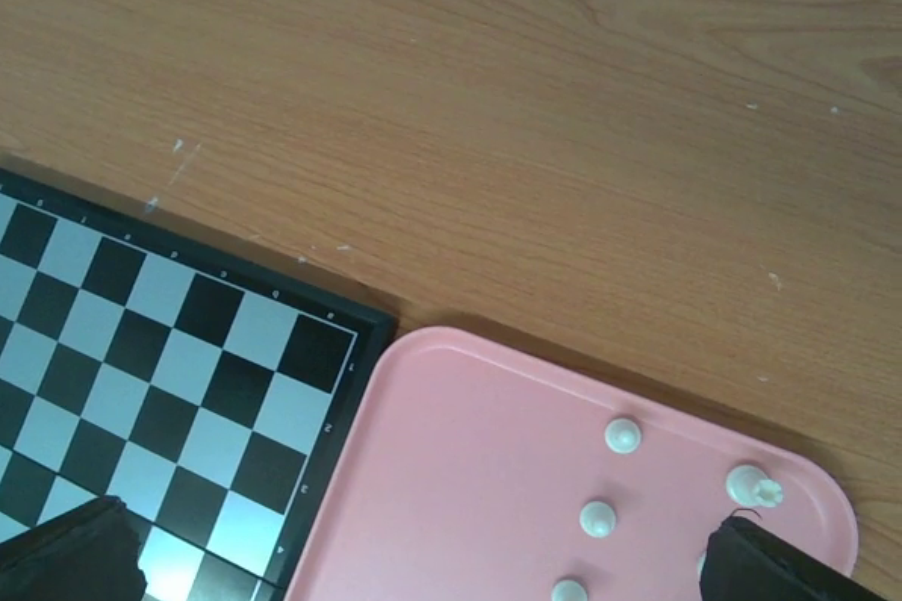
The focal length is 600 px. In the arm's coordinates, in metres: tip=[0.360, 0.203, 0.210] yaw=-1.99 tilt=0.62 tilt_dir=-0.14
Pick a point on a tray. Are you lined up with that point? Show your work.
Tray: pixel (448, 516)
Spot straight below the gripper: (504, 459)
Offset right in the picture ≈ -0.027 m
Offset up in the picture ≈ -0.027 m
Picture right, in the arm's axes = (cos(yaw), sin(yaw)) = (cos(-1.99), sin(-1.99)) = (-0.407, -0.913)
Picture up, in the arm's axes = (-sin(yaw), cos(yaw)) = (0.913, -0.407)
Move = offset right × picture right + offset up × picture up = -0.027 × (-0.407, -0.913) + (-0.027) × (0.913, -0.407) = (-0.014, 0.036) m
New position = tip + move = (0.360, 0.203) + (-0.014, 0.036) = (0.346, 0.239) m
Length of the move = √((-0.014)² + 0.036²) = 0.039 m
Lined up (within 0.02 m)? 0.039 ≥ 0.02, so no
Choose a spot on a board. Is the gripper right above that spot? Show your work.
Board: pixel (132, 364)
Spot straight below the gripper: (504, 459)
Offset right in the picture ≈ -0.194 m
Offset up in the picture ≈ 0.046 m
Picture right, in the arm's axes = (cos(yaw), sin(yaw)) = (cos(-1.99), sin(-1.99)) = (-0.407, -0.913)
Picture up, in the arm's axes = (-sin(yaw), cos(yaw)) = (0.913, -0.407)
Move = offset right × picture right + offset up × picture up = -0.194 × (-0.407, -0.913) + 0.046 × (0.913, -0.407) = (0.121, 0.158) m
New position = tip + move = (0.360, 0.203) + (0.121, 0.158) = (0.481, 0.361) m
Length of the move = √(0.121² + 0.158²) = 0.199 m
Lined up (within 0.02 m)? 0.199 ≥ 0.02, so no
